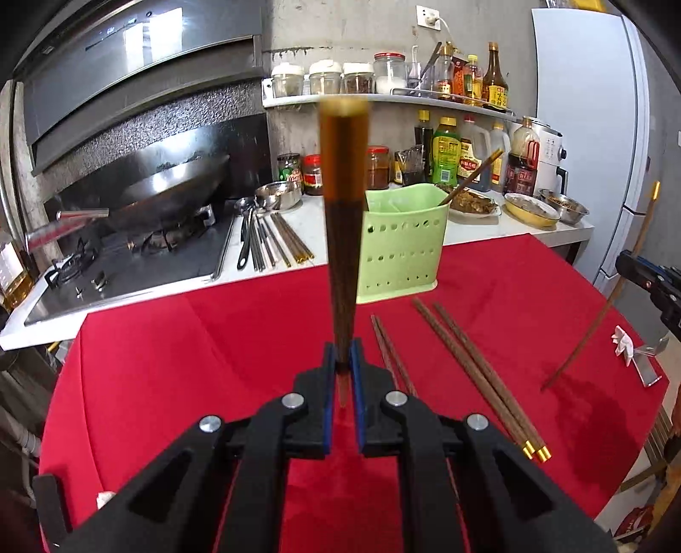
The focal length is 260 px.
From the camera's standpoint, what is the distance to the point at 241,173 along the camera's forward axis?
27.22 inches

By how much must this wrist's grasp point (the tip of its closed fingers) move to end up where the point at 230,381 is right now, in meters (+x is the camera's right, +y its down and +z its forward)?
(-0.122, 0.071, 0.132)

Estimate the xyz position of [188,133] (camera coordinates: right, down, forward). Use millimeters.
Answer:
(-436, -443, 569)

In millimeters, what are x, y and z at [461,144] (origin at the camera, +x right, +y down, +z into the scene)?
(412, -480, 725)

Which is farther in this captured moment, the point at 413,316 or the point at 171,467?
the point at 413,316

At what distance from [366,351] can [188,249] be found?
1.432 feet

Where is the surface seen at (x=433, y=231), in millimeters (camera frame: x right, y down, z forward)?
(118, -70, 312)

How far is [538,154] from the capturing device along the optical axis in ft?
1.93

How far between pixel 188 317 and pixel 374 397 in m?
0.35

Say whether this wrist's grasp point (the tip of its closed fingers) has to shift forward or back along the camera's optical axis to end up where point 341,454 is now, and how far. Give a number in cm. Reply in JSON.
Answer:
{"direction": "forward", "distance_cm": 7.0}

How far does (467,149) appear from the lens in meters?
0.72

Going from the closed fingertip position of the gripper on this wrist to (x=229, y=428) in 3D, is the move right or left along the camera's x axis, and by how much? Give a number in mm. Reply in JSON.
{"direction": "left", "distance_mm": 33}

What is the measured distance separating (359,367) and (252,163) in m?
0.75

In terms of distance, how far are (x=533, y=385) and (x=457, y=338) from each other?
117mm

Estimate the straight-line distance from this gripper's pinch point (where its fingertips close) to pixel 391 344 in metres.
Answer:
0.18

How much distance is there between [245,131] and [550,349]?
84.3 cm

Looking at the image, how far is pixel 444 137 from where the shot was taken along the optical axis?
2.296 feet

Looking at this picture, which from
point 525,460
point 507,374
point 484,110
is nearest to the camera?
point 525,460

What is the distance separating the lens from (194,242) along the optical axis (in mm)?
514

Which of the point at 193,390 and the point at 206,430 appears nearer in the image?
the point at 206,430

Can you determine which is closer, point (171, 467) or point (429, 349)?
point (171, 467)

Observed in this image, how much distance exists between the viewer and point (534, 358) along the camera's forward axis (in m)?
0.26

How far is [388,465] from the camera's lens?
7.43 inches

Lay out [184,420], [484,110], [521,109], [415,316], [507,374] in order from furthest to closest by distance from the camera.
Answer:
[521,109]
[484,110]
[415,316]
[507,374]
[184,420]

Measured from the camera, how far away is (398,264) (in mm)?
333

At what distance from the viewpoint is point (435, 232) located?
1.031ft

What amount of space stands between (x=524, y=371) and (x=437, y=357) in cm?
11.7
